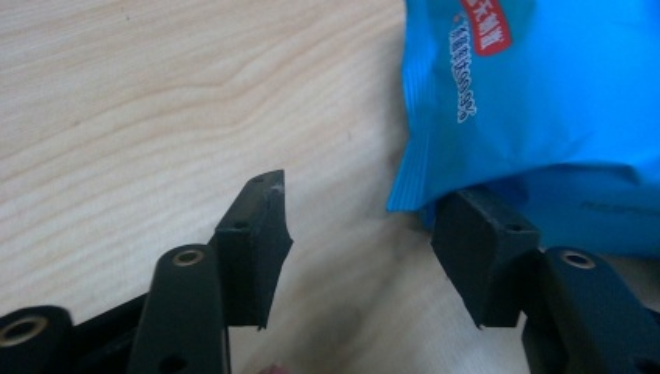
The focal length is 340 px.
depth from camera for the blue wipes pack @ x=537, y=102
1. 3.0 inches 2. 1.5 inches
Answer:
1
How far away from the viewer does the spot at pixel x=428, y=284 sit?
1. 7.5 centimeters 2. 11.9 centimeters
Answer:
2
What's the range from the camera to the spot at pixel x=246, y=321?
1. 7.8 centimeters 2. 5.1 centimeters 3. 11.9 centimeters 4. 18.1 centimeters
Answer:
1
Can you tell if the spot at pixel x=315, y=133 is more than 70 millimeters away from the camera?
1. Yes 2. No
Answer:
1
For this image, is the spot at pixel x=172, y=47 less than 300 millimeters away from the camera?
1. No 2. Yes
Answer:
2
